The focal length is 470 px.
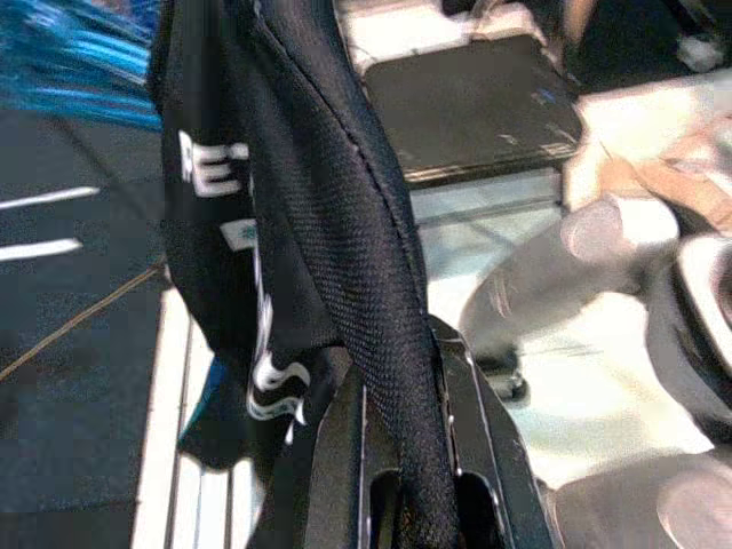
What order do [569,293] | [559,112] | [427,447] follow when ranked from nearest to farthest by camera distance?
[427,447] → [569,293] → [559,112]

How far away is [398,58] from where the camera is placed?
0.966 m

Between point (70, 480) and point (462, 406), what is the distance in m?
1.112

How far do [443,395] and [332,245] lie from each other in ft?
0.098

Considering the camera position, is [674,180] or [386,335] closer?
[386,335]

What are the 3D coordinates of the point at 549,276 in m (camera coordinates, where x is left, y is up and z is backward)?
(-0.172, -0.003, -0.443)

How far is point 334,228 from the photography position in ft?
0.242

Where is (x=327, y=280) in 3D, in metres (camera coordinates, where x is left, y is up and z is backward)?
(0.007, -0.001, -0.075)

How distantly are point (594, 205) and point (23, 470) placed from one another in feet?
3.772

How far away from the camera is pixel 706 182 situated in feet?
3.455

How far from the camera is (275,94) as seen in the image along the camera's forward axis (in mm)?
82

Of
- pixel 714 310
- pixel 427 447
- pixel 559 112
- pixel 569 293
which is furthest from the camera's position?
pixel 559 112

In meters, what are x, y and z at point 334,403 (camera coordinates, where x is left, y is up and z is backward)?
(0.006, -0.021, -0.076)

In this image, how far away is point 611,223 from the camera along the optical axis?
37.7 centimetres

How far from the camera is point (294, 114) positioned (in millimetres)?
79

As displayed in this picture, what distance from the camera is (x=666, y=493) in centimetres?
29.5

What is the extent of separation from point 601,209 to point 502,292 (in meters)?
0.157

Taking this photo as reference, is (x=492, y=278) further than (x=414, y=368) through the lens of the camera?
Yes

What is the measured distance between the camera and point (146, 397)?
989mm

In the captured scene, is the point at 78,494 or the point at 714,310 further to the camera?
the point at 78,494

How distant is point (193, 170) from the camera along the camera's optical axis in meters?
0.204

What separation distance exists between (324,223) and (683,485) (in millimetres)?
331

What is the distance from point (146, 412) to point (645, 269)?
3.137 ft
